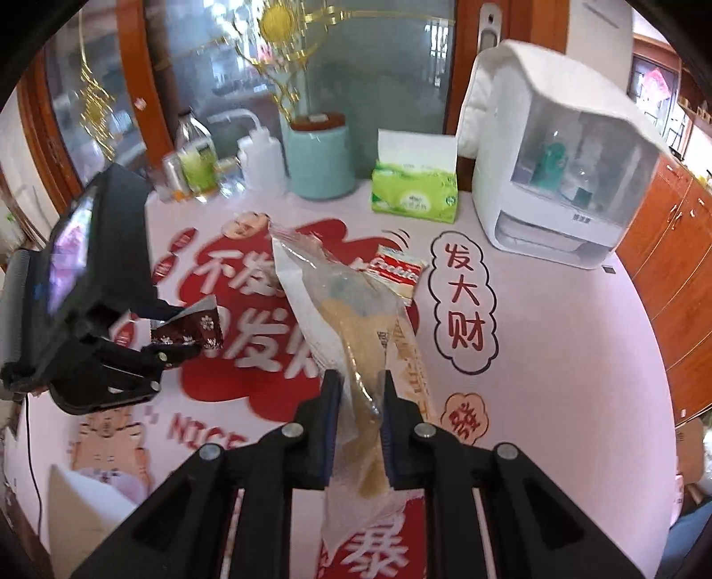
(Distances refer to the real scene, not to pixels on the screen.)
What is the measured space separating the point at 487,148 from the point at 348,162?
0.22 metres

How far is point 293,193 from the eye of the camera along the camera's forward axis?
44.5 cm

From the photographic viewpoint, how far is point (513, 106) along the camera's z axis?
20.6 cm

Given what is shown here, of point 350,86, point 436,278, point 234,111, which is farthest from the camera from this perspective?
point 234,111

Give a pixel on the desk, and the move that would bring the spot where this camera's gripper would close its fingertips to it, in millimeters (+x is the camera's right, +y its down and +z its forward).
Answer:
(556, 356), offset (233, 23, 123)

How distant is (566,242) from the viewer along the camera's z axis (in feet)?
1.00

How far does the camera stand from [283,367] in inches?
10.11

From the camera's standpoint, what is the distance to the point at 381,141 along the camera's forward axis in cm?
36.3

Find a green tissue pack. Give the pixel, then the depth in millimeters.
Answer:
(416, 194), 357 millimeters

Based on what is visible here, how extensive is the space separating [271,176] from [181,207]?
0.730 ft

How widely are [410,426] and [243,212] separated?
1.463ft

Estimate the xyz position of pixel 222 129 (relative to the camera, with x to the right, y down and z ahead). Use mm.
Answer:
(-275, -359, 418)

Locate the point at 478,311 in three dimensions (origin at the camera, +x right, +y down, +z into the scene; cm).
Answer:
(13.9, 0.7, 29.2)

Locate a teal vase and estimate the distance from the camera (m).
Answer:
(318, 156), 0.360 m

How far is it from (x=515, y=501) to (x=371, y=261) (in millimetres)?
314

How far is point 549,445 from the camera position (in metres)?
0.20

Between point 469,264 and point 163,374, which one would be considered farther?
point 469,264

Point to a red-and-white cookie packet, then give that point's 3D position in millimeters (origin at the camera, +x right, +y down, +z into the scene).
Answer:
(398,272), at (48, -39, 308)

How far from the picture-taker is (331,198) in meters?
0.43

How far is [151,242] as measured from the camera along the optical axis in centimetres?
39.1

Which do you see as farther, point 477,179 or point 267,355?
point 477,179
